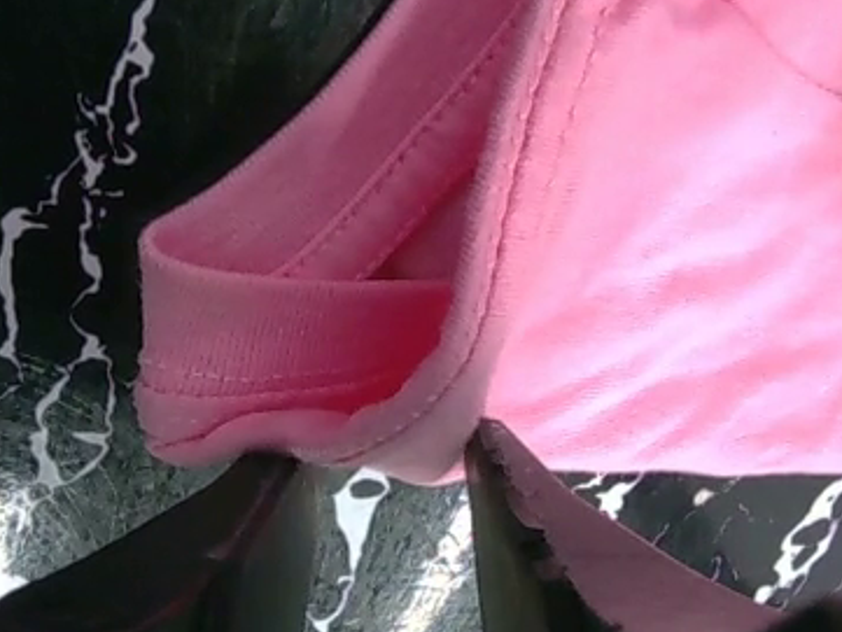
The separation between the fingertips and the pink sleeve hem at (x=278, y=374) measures 2.9 centimeters.
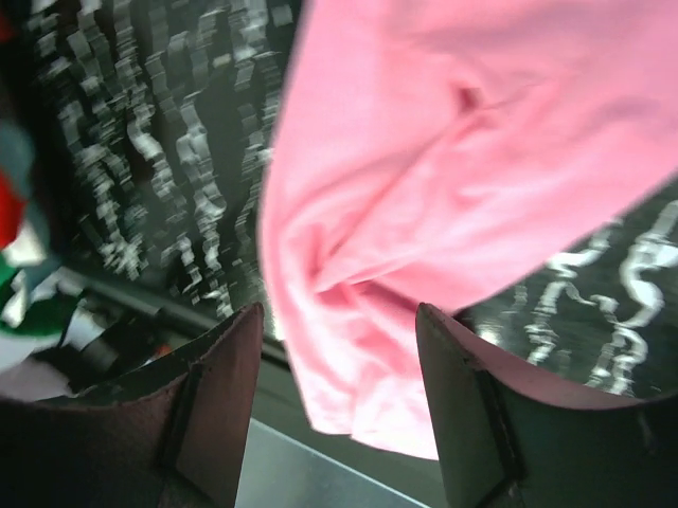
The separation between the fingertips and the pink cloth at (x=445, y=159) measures 12.8 centimeters.
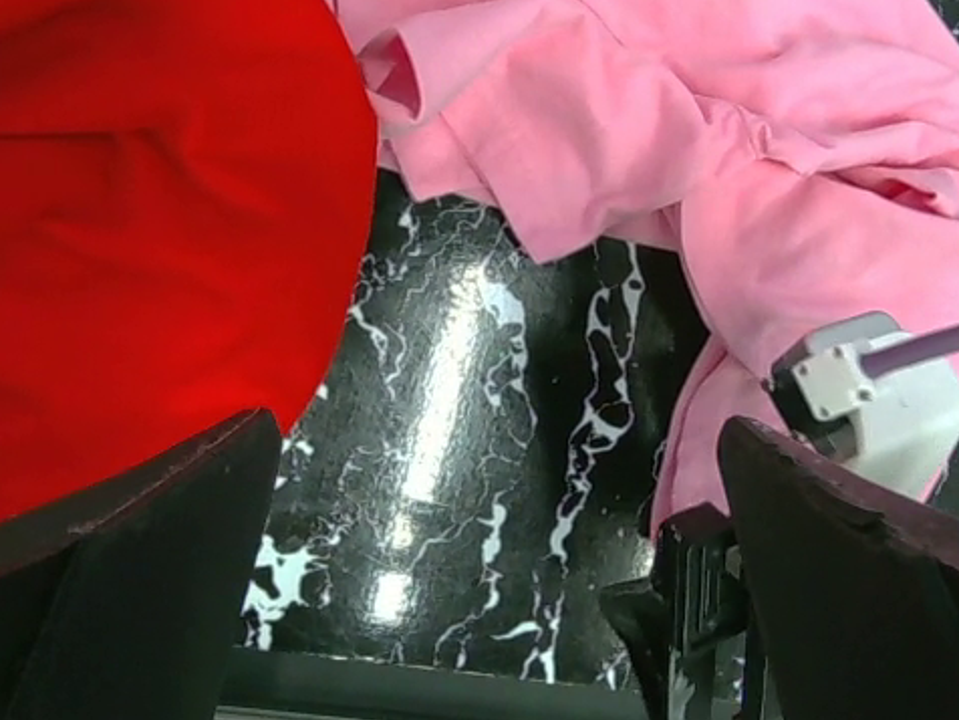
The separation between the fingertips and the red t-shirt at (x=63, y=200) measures 13.4 centimeters.
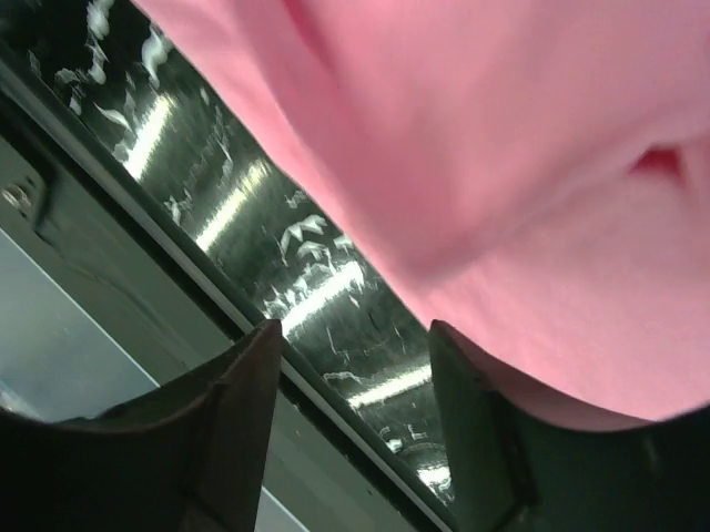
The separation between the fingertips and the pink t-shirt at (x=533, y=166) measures 8.4 centimeters.
